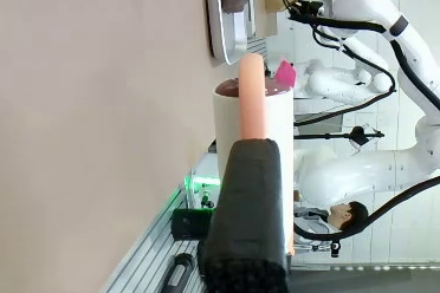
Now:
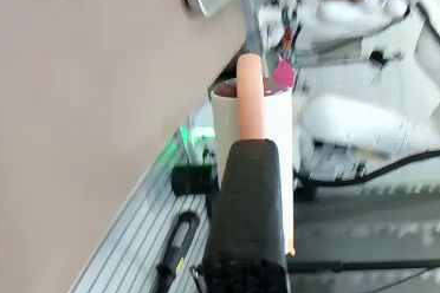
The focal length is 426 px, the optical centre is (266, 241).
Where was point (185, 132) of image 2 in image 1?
[187, 180]
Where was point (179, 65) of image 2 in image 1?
[200, 107]
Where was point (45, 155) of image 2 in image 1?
[103, 148]
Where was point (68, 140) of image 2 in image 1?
[120, 141]
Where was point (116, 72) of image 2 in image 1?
[159, 96]
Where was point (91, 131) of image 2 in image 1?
[137, 141]
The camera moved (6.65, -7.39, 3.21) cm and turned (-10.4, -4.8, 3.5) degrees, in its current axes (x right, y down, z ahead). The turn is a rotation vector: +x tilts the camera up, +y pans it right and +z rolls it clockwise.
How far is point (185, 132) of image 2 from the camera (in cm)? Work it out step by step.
In image 1: (187, 180)
Lens distortion: small
Without the rotation = (187, 180) rotated by (10.4, 4.8, -3.5) degrees = (215, 103)
Disparity in x = 215 - 185 = 30 px
Pixels from centre = 215 - 266 = -51 px
Depth = (focal length * move right - pixels from centre * move ahead) / disparity = (426 * 6.65 - (-51) * 3.21) / 30 = (2832.9 - (-163.71)) / 30 = 2996.61 / 30 = 99.9 cm
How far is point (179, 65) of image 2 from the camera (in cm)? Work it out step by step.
In image 1: (200, 107)
Lens distortion: too large to triangulate
Depth by eye ≈ 64.8 cm
